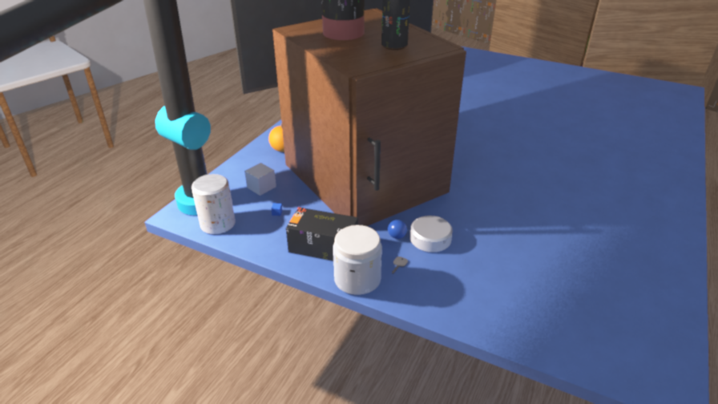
Depth-wise, which is further back, the jar at (357, 260) or the point at (436, 228)?
1: the point at (436, 228)
2: the jar at (357, 260)

1

Tell me which of the point at (43, 246) and the box at (316, 232) is more distant from the lens.
1: the box at (316, 232)
2: the point at (43, 246)

2

If I'm looking through this camera, how far away is the can at (214, 204)?
1: 717 mm
2: 1100 mm

2

Compute the depth of the point at (425, 158) in camera coordinates.
1: 1162 mm
2: 3010 mm
3: 722 mm
4: 1870 mm

1

What's the depth of the ball at (397, 229) in this frame?
1: 541 mm
2: 1112 mm
3: 2290 mm
4: 4713 mm

2

Any idea how far the jar at (357, 260) is from the ball at (397, 229)?
1: 61 mm
2: 182 mm
3: 105 mm

2

